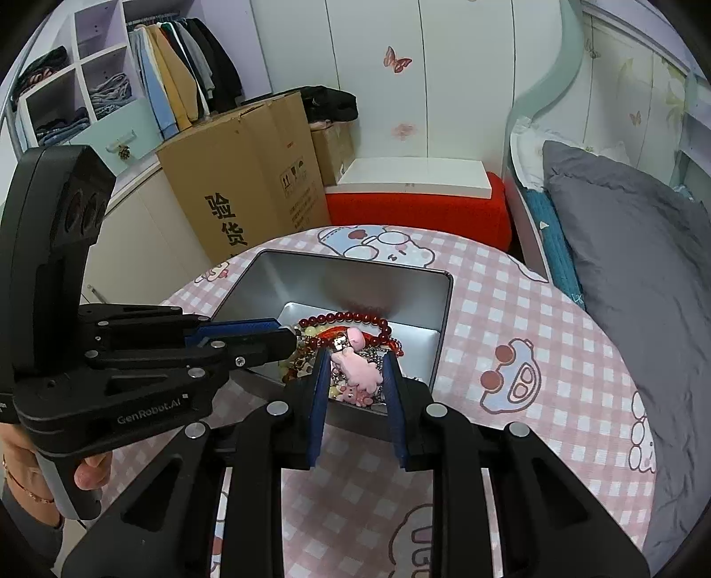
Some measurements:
distance camera to pixel <186, 132> (centimetres) ... 67.6
z offset pixel <336, 78> from pixel <365, 426> (centimetres) ... 83.7
camera range to the pink plush charm located at <359, 367> (centimetres) ... 15.4
sensor-to-cardboard box located at <240, 178> distance (centimetres) ... 69.1
pixel <312, 357> camera depth (centimetres) ... 19.4
pixel <469, 156> depth (from camera) (centimetres) ... 111.1
pixel <213, 334> z distance from camera (centimetres) ... 13.2
